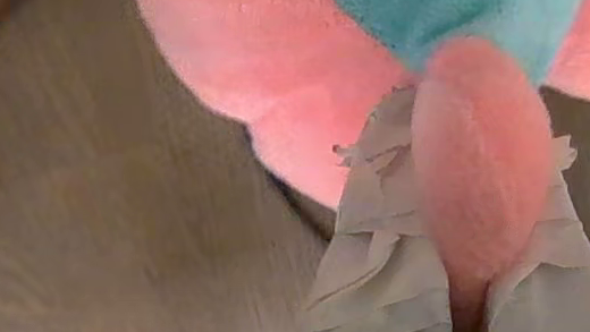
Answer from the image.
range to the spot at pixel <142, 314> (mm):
669
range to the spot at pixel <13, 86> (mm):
626
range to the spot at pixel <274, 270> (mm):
674
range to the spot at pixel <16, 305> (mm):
662
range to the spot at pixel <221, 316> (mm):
676
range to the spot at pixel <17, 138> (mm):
634
